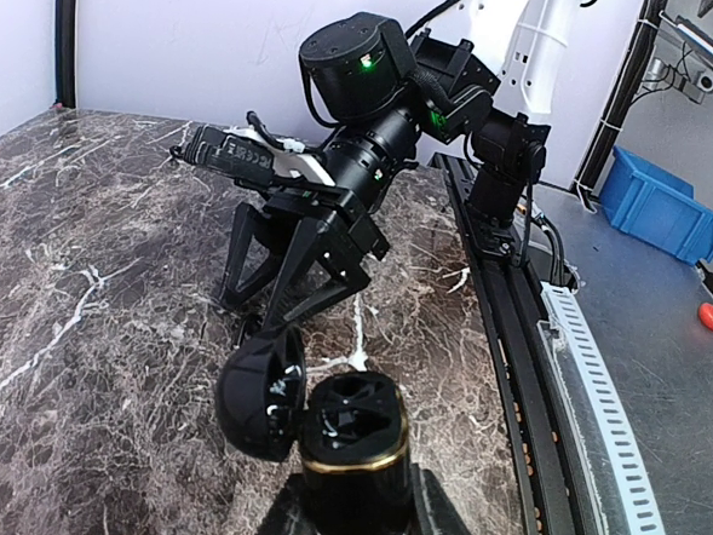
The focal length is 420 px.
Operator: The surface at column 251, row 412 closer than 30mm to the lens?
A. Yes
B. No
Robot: B
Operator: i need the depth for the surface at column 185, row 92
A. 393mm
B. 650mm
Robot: B
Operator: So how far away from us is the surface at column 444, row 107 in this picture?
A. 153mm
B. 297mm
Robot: B
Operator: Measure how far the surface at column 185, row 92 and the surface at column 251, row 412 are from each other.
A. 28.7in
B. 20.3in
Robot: A
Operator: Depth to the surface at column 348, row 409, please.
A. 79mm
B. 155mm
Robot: A
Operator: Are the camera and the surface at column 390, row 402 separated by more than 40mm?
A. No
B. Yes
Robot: B
